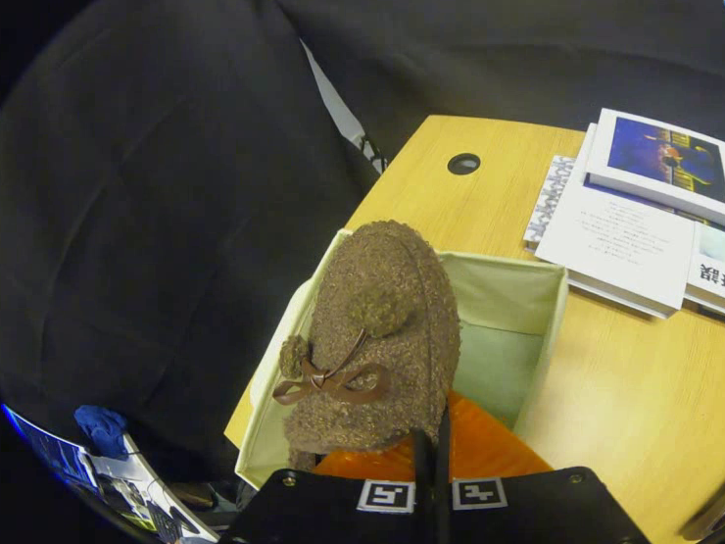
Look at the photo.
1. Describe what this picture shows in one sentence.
A gripper holds a fuzzy brown item with a bow and pom-poms over a pale green fabric box on a light wooden table, with books stacked nearby and dark cloth behind.
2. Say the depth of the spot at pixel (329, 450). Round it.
Somewhere near 10 cm.
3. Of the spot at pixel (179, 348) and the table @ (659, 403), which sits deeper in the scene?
It would be the spot at pixel (179, 348).
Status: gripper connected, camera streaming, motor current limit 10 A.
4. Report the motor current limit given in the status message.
10 A
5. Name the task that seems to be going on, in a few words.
Moving a fuzzy brown item into or out of a box
